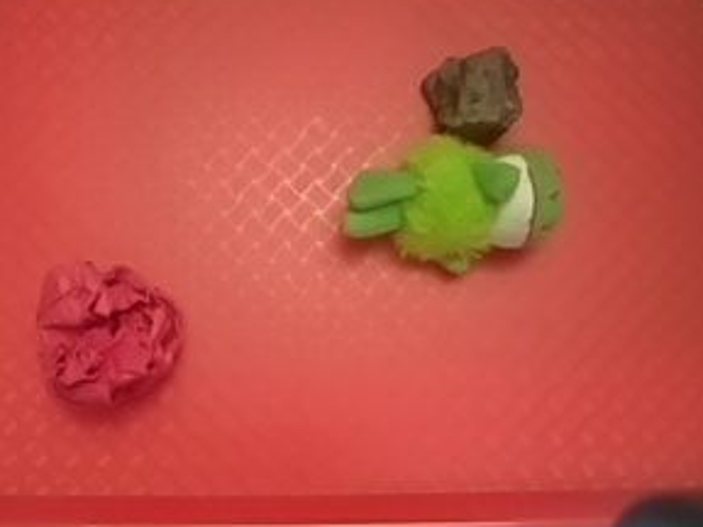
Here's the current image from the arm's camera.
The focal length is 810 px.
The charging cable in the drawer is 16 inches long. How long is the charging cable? The charging cable is 16 inches long.
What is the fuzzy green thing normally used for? It looks like a soft toy, normally used for play or cuddling.
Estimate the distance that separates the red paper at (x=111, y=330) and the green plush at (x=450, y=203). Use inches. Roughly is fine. 5 inches
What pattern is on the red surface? It has a raised criss-cross, woven-looking pattern.
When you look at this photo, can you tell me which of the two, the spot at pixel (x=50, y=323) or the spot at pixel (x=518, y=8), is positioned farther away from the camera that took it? the spot at pixel (x=518, y=8)
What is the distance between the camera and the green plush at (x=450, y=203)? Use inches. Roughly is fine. 10 inches
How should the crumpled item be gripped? Gently, so it isn't crushed further.
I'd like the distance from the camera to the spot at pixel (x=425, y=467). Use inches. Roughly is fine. 11 inches
